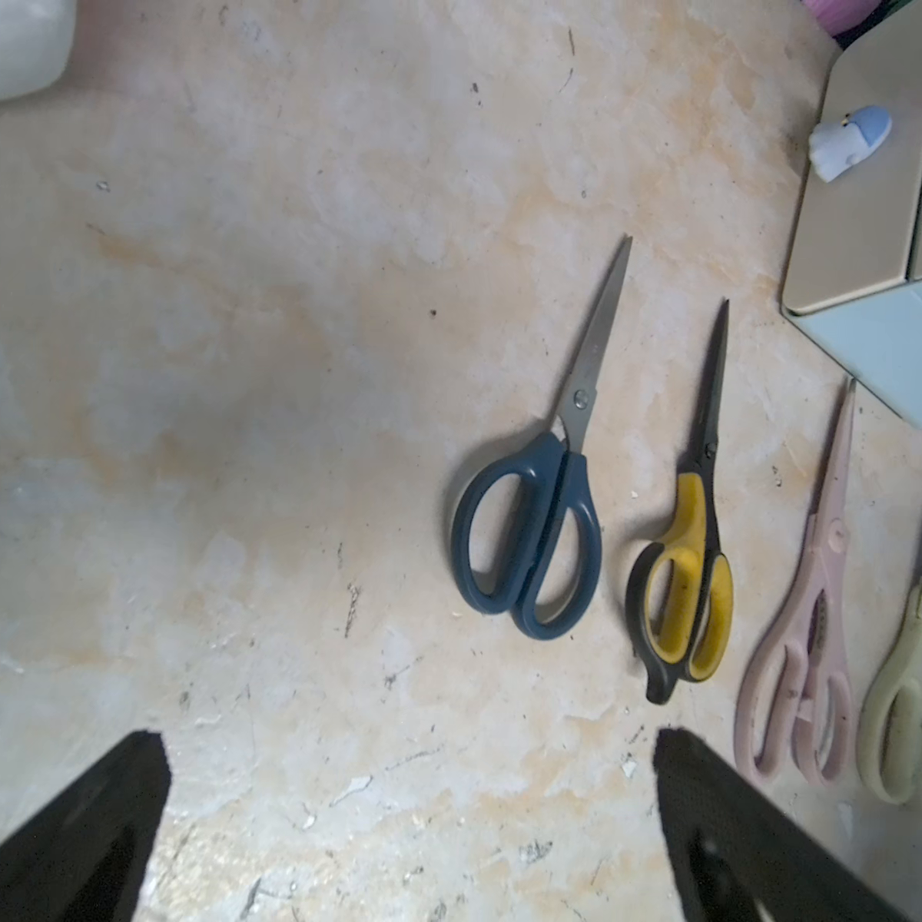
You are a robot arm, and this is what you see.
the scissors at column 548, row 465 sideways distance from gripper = Right 4.7 centimetres
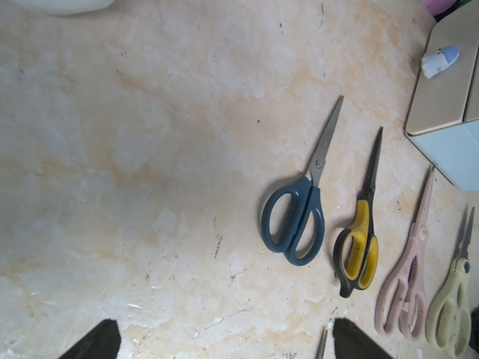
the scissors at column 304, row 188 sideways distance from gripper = Right 6.4 centimetres
